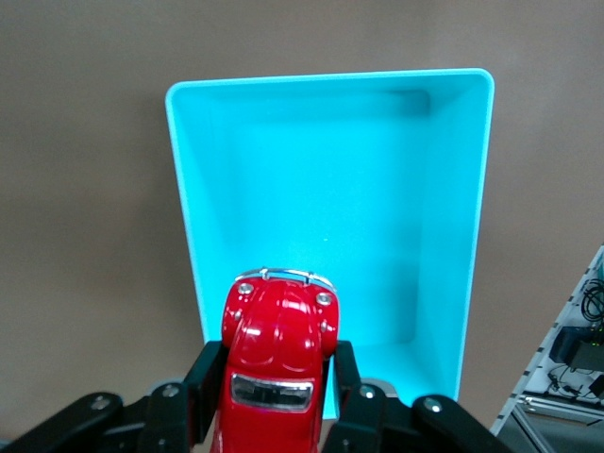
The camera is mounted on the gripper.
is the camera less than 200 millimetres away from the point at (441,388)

No

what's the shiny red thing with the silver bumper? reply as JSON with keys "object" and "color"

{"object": "toy car", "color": "red"}

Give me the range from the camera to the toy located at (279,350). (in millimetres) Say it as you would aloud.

One hundred twenty-nine millimetres

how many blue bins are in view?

There is one blue bin.

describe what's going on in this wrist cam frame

A black two-jaw gripper is holding a red toy car at the near edge of a bright blue plastic bin. The bin looks empty and sits on a plain brownish-gray surface. At the right edge there's part of a metal frame with some cables and dark electronics.

